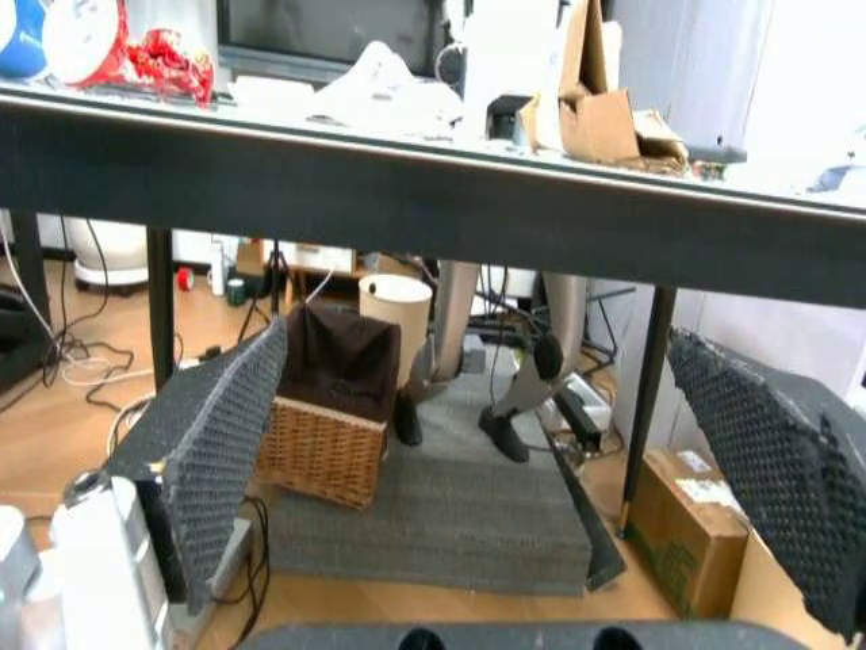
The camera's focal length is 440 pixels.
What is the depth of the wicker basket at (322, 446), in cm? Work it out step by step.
Physical size ~ 18.9 cm
Endpoints: (311, 494), (332, 410)
Size in pixels = sqrt((332 - 311)**2 + (494 - 410)**2) = 87 px
Depth = focal length * physical size / size in pixels = 440 * 18.9 / 87 = 95.6 cm
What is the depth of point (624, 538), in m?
1.224
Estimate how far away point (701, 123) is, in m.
1.352
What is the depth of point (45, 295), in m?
1.566
